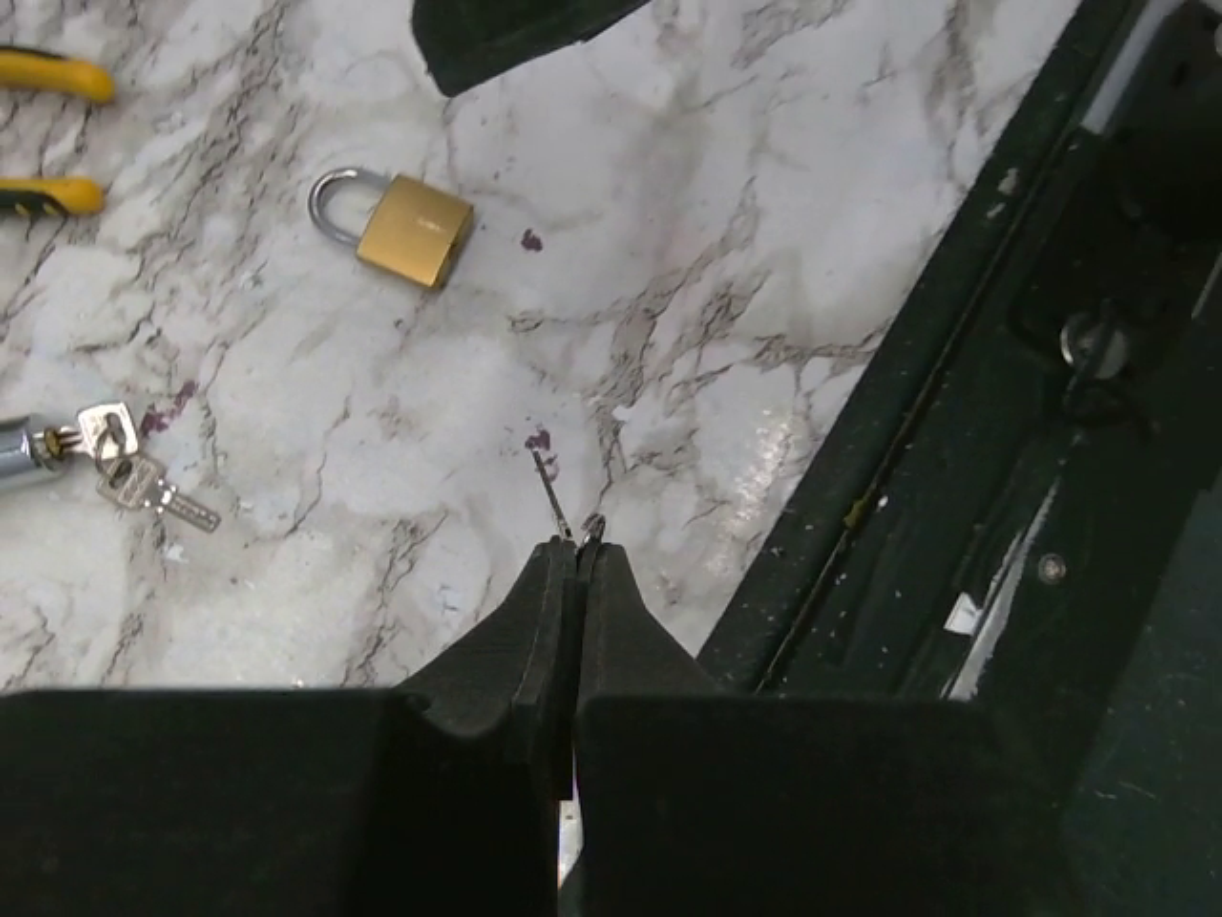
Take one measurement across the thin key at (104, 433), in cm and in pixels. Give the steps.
Physical span ≈ 2.4 cm
Edges: (71, 450), (133, 419)
Apparent span = √((133 − 71)² + (450 − 419)²) = 69 px
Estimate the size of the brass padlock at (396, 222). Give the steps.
Physical span ≈ 6.0 cm
Edges: (311, 188), (461, 249)
Apparent span = √((461 − 311)² + (249 − 188)²) = 162 px
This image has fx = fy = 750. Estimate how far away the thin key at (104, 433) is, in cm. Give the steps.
Distance = focal length × physical span ÷ apparent span = 750 × 2.4 ÷ 69 = 26.1 cm
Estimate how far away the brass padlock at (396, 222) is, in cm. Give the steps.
Distance = focal length × physical span ÷ apparent span = 750 × 6.0 ÷ 162 = 27.8 cm
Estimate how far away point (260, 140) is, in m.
0.282
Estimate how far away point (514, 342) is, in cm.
28.5
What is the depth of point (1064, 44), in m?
0.347
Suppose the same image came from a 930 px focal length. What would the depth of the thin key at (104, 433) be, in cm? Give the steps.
Distance = focal length × physical span ÷ apparent span = 930 × 2.4 ÷ 69 = 32.3 cm
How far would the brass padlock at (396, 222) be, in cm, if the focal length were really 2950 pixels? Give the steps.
Distance = focal length × physical span ÷ apparent span = 2950 × 6.0 ÷ 162 = 109.3 cm
